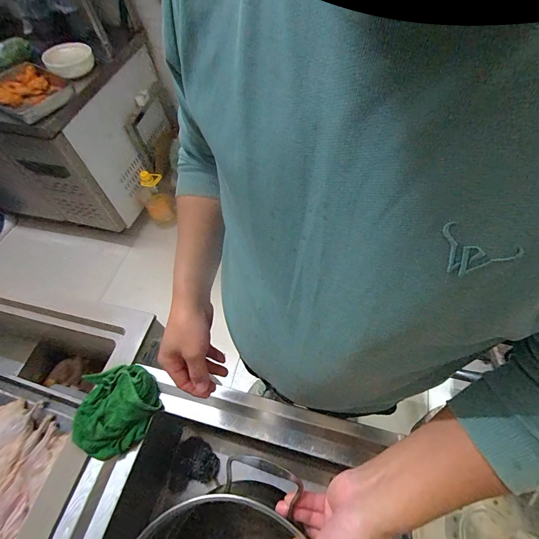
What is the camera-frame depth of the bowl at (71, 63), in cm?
134.6
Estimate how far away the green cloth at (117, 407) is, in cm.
55.8
